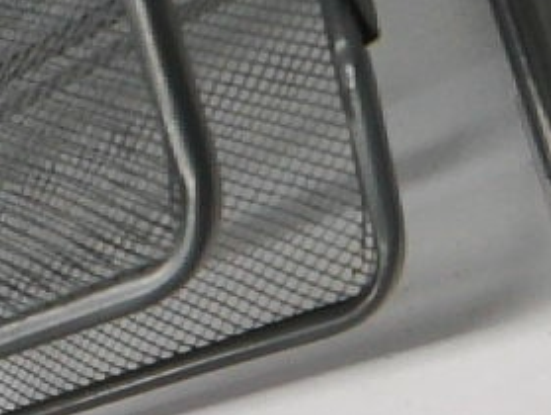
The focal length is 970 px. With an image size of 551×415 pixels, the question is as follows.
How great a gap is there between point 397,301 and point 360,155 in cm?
7.4

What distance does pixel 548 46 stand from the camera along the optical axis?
228mm

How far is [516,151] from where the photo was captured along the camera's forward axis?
0.24 m

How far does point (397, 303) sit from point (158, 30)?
0.429 ft

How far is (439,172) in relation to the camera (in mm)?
249

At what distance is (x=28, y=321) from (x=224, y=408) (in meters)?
0.11

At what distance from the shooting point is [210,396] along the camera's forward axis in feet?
0.94

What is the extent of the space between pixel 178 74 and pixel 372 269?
0.244 ft

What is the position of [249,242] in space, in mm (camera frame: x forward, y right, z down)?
(281, -7, 10)

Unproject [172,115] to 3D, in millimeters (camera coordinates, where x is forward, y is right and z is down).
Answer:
(144, -15, -13)

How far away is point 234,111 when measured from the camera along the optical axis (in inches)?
11.16

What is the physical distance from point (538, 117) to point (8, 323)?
0.411 ft

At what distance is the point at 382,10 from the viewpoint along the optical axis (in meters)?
0.27

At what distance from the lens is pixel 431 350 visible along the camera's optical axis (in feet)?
0.80

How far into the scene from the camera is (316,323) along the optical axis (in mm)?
210

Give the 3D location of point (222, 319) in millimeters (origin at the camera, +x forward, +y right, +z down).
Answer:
(230, -13, 26)

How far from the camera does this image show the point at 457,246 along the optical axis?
0.24 meters
